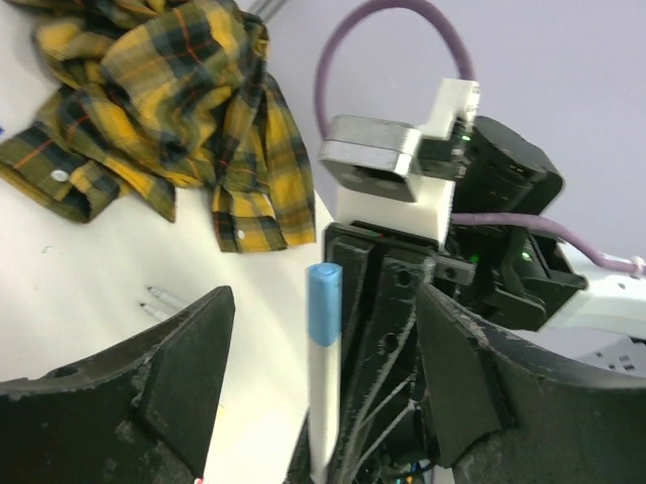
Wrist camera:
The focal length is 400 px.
fingertip distance (the marker at (x=324, y=449)): 3.2 inches
